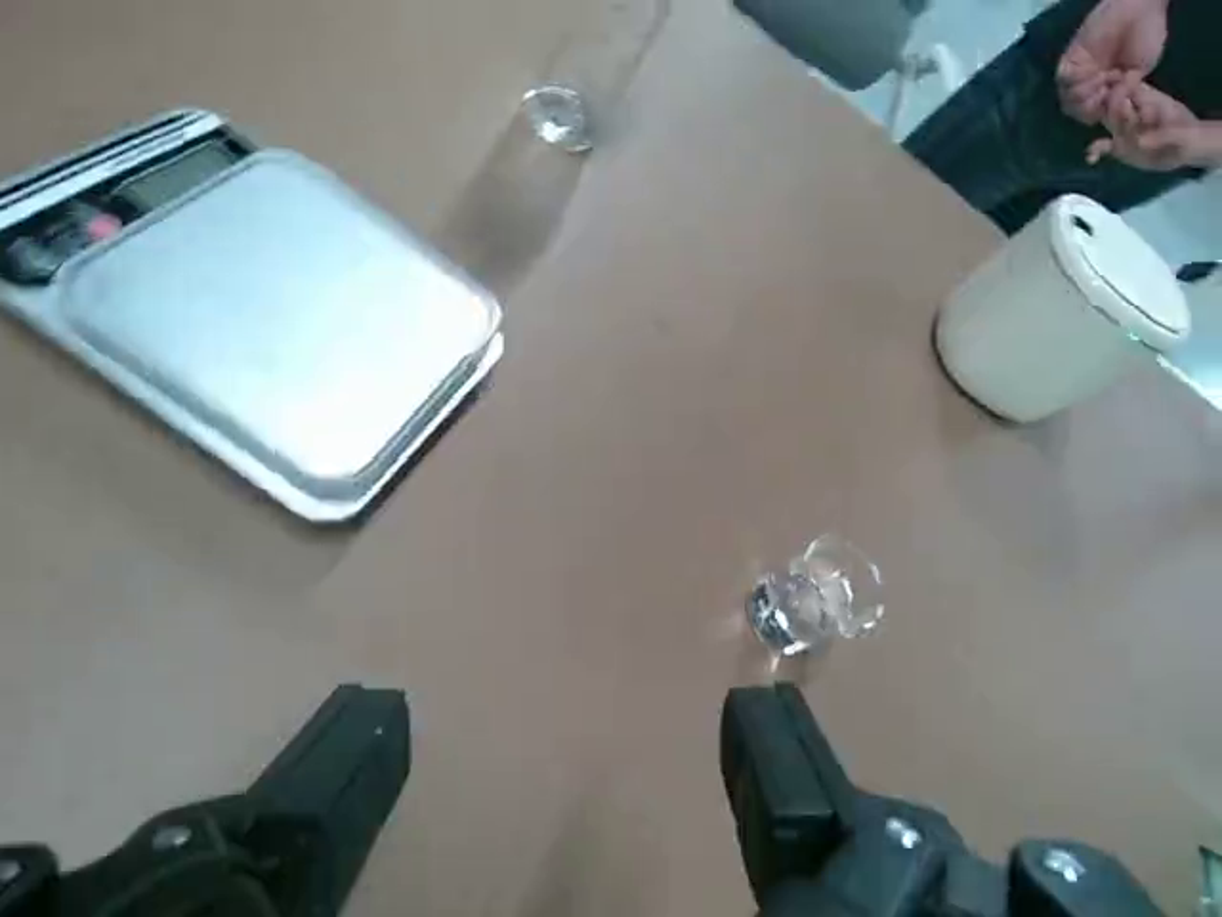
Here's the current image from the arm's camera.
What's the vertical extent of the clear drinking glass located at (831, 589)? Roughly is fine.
It stands 4 centimeters high.
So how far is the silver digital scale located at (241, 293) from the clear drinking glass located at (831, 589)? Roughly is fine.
Looks like 33 centimeters.
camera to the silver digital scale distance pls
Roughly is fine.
About 33 centimeters from the camera.
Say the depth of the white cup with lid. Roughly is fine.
Estimated at 52 centimeters.
